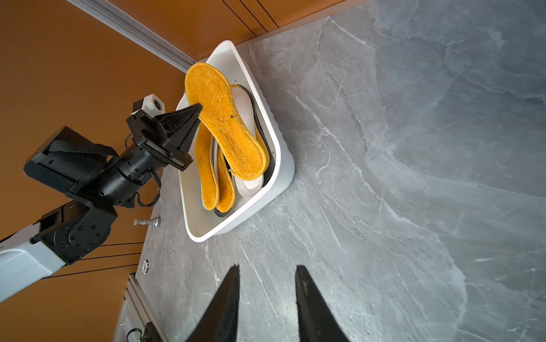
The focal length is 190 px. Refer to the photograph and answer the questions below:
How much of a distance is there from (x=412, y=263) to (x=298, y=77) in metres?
0.315

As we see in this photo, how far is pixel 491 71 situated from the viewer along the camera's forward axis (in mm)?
201

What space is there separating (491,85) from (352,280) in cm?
25.1

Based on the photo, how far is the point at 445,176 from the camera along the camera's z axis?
8.18 inches

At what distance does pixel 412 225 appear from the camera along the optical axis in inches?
8.56

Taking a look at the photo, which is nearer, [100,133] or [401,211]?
[401,211]

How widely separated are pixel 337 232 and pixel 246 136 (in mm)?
190

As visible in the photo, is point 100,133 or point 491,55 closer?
point 491,55

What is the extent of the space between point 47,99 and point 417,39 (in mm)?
782

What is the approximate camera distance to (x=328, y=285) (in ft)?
0.853

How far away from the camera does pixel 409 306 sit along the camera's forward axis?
205mm

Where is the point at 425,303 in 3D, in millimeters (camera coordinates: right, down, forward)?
(165, 132, 198)

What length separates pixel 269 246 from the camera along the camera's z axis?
0.331 meters

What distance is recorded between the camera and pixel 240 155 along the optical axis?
12.55 inches

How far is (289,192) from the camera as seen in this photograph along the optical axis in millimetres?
326

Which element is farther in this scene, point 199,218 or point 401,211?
point 199,218

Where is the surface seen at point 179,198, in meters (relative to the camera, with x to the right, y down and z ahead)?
(-0.257, 0.084, 0.558)

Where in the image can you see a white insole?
[248, 184]
